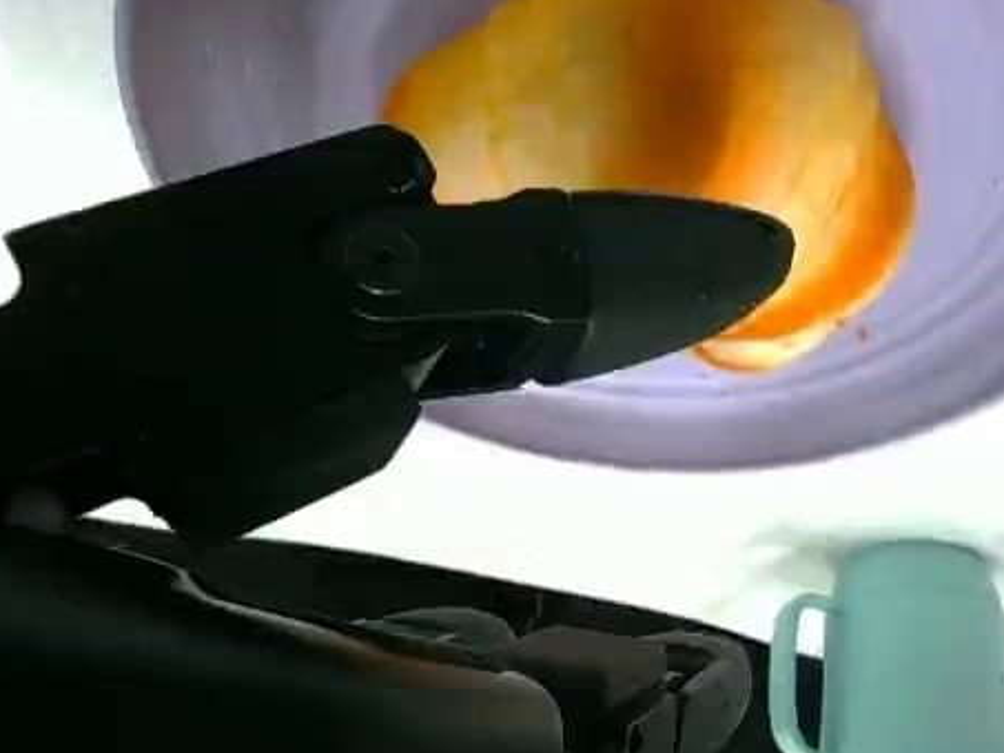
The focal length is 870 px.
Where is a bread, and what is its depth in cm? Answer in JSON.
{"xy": [646, 71], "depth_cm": 13.2}
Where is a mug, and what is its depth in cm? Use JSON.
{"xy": [920, 725], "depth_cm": 31.8}
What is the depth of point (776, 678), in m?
0.34
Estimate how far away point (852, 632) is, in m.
0.35
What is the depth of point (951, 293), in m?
0.20
